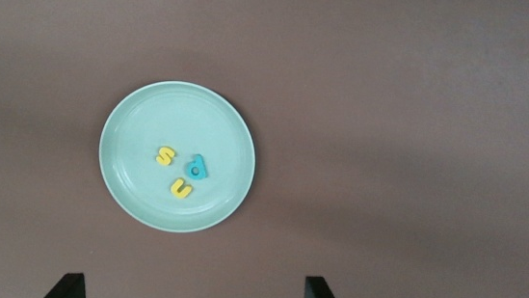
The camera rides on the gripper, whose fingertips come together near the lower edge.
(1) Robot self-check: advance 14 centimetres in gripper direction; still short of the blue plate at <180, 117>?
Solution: Yes
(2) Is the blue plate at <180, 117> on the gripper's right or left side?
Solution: Left
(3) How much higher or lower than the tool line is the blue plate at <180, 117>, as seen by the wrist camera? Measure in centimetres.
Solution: Up: 6.2 centimetres
